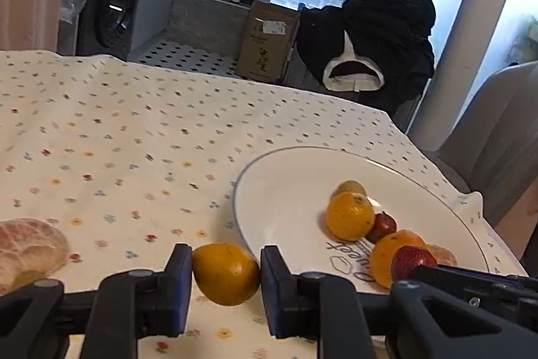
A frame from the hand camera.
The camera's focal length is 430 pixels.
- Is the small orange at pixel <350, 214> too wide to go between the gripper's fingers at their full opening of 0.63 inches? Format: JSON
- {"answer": true}
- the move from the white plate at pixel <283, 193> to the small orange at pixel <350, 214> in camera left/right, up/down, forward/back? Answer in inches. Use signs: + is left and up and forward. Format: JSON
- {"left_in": -1.9, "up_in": -0.6, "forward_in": -0.9}
